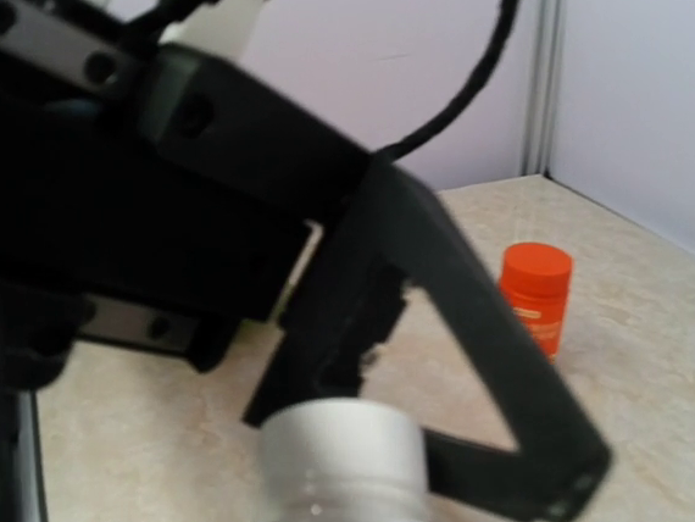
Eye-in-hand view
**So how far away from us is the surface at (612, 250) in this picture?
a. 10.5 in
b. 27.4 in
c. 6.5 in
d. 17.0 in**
b. 27.4 in

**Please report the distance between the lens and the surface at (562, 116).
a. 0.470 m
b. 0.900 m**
b. 0.900 m

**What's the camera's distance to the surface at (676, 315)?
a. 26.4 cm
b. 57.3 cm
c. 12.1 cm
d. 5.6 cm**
b. 57.3 cm

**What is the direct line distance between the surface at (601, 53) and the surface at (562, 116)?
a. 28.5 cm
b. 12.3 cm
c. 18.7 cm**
b. 12.3 cm

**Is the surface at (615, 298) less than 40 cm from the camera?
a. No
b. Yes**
a. No

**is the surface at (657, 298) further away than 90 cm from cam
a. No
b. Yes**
a. No

